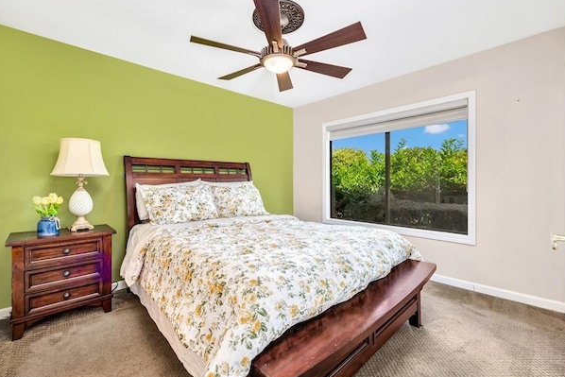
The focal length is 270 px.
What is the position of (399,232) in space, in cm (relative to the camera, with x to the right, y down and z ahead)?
(150, 58, 349)

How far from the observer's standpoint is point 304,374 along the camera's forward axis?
108 centimetres

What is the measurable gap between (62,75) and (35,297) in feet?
6.62

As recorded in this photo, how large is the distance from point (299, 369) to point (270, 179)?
344cm

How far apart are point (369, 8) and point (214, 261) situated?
7.13 ft

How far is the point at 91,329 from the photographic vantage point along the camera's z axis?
208 centimetres

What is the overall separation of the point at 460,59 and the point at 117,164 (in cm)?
387

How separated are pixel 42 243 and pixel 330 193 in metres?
3.58

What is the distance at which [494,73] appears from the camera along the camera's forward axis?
9.00 feet

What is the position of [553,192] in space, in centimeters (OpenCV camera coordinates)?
(240, 4, 243)

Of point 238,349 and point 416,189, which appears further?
point 416,189

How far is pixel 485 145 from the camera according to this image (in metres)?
2.80

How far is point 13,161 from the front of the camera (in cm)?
233

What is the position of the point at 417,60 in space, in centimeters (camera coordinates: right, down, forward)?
(147, -139, 299)

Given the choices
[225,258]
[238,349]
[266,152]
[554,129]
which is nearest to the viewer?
[238,349]

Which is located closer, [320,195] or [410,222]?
[410,222]

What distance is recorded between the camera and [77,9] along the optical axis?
211cm

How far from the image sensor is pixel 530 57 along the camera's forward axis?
2.55 m

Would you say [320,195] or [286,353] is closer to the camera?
[286,353]

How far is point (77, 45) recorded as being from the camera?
2621mm

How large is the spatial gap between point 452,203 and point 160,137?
11.6 ft

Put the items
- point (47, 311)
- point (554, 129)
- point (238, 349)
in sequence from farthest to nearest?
point (554, 129), point (47, 311), point (238, 349)

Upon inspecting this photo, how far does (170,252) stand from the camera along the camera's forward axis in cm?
189
